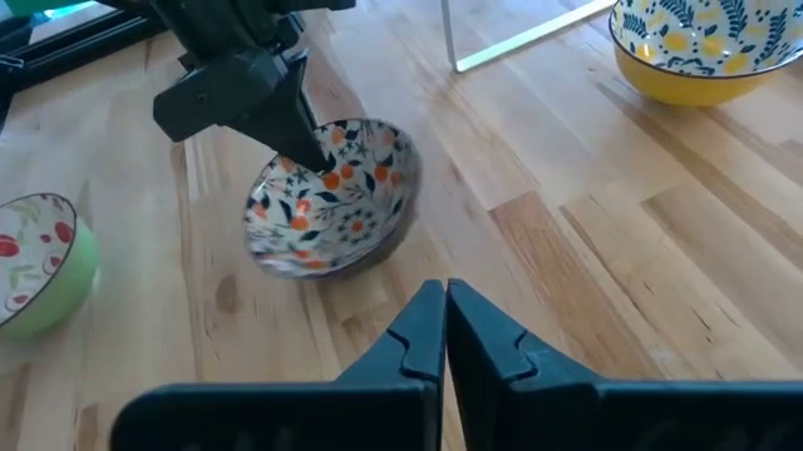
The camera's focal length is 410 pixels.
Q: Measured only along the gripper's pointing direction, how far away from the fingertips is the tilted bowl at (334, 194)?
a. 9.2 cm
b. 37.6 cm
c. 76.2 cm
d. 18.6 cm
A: d
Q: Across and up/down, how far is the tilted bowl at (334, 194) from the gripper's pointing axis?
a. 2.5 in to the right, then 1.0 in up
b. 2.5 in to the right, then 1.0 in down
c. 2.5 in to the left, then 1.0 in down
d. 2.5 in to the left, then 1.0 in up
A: c
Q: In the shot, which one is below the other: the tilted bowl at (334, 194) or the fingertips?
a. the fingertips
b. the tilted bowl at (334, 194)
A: a
